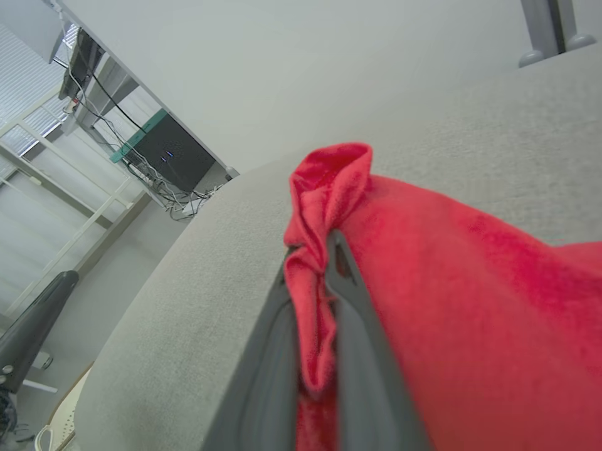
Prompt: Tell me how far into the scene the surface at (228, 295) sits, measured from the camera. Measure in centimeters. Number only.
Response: 32.5

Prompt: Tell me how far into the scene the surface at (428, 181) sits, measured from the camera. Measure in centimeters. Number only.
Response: 24.6

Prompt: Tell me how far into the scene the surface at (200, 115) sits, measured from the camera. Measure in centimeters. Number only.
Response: 102.1

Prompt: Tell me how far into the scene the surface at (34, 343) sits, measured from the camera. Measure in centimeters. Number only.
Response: 20.4

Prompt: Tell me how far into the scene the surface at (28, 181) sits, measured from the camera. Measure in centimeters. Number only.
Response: 273.4

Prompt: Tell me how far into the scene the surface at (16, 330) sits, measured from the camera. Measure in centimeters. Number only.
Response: 20.0

